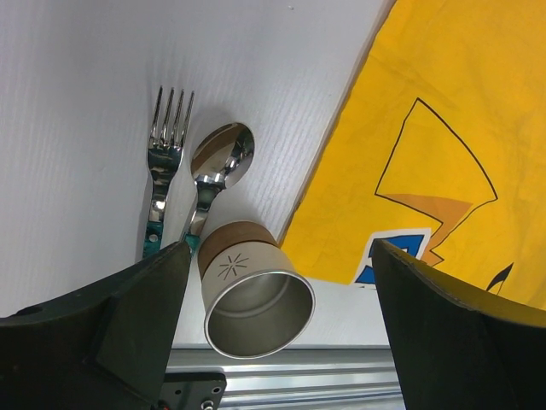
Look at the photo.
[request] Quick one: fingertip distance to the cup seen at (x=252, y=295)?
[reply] roughly 149 millimeters
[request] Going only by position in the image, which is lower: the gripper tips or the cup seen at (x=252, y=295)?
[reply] the cup seen at (x=252, y=295)
